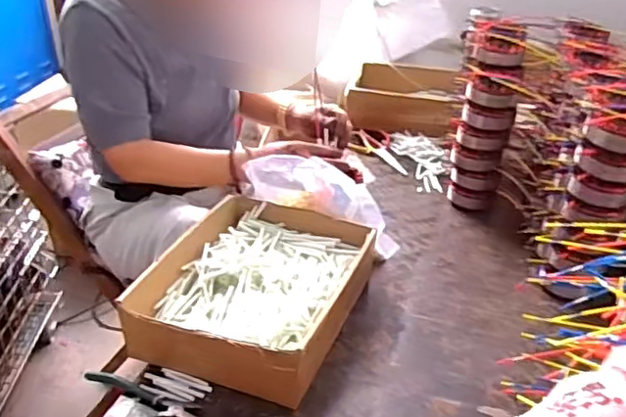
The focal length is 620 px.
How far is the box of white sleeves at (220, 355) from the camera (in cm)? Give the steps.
Endpoints: (129, 286), (330, 351)
Actual size ≈ 28.9 cm
Size in pixels = √((330 - 129)² + (351 - 286)²) = 211 px
Distance from the camera = focal length × actual size / size in pixels = 620 × 28.9 / 211 = 84.9 cm
